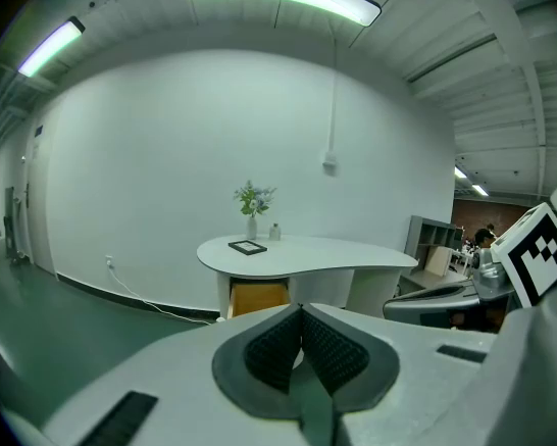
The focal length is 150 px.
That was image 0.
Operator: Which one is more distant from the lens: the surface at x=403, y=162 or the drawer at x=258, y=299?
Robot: surface at x=403, y=162
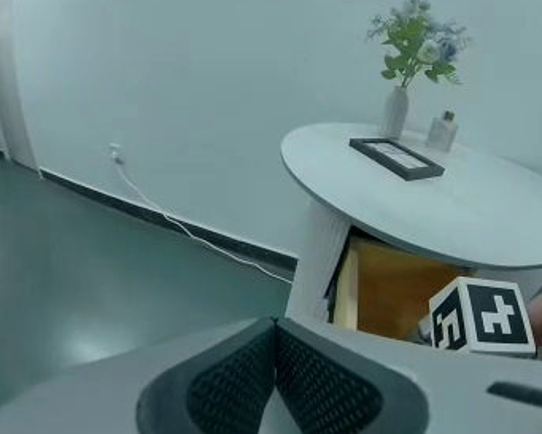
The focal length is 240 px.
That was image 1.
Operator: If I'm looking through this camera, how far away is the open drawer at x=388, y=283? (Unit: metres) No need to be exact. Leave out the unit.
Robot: 0.44
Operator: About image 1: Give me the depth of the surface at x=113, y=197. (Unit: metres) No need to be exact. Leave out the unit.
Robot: 1.39
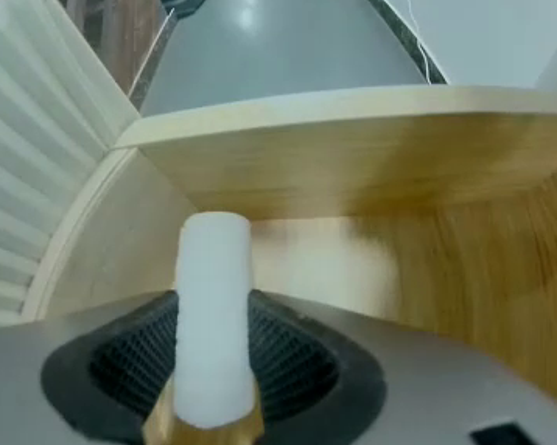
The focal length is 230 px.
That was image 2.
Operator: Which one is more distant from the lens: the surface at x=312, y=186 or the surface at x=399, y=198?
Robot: surface at x=399, y=198
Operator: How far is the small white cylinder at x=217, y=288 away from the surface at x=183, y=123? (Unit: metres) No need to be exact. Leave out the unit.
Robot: 0.07
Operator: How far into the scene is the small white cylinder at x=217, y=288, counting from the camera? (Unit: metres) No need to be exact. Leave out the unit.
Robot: 0.10
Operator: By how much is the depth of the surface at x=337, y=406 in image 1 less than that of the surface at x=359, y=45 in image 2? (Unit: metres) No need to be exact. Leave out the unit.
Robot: 0.95
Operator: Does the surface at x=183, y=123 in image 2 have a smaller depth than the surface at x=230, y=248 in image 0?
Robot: yep
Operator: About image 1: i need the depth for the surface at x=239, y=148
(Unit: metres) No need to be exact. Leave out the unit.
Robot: 0.92
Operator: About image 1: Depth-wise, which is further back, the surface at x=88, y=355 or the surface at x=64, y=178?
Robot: surface at x=64, y=178
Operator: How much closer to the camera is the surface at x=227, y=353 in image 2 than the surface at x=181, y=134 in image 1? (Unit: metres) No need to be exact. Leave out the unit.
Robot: 0.87
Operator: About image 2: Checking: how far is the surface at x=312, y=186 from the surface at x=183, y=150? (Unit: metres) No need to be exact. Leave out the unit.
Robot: 0.07
